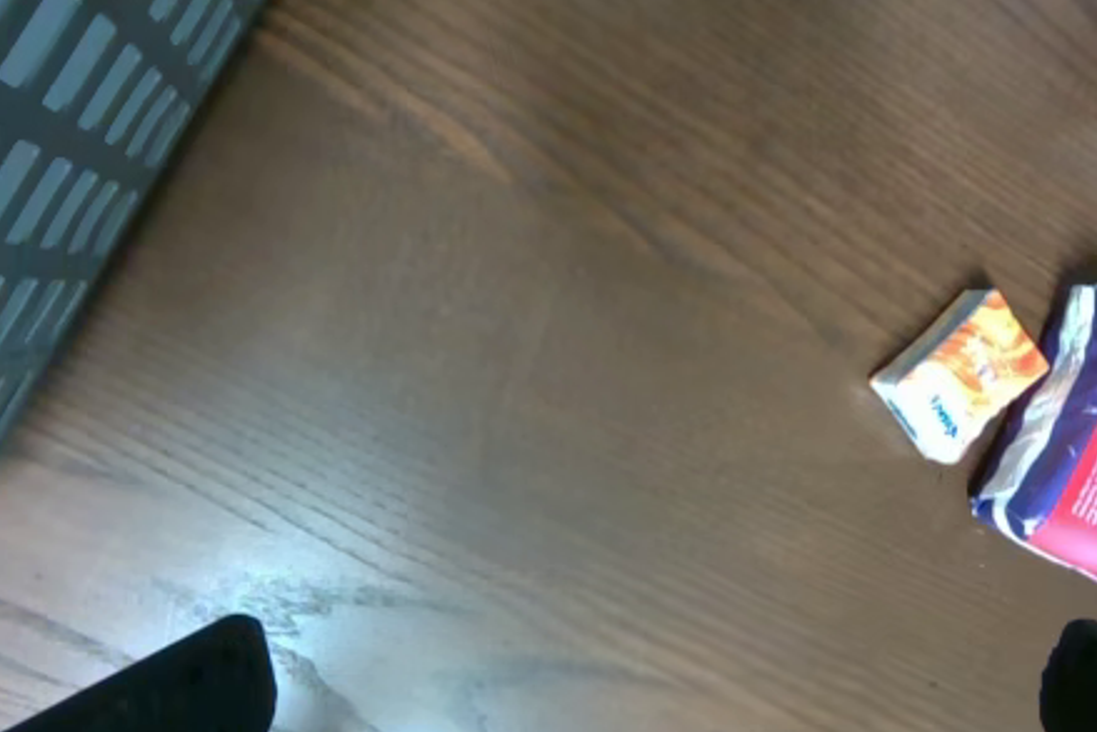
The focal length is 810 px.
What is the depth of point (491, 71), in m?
0.362
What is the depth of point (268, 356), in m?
0.344
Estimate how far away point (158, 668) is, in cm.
7.8
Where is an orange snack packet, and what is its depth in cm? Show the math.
Pixel: (973, 363)
Edge pixels: (905, 427), (1018, 324)
Span in pixels = sqrt((1018 - 905)^2 + (427 - 324)^2) = 153 px
Actual span ≈ 7.3 cm
Distance from the camera = focal length * actual span / span in pixels = 810 * 7.3 / 153 = 38.6 cm
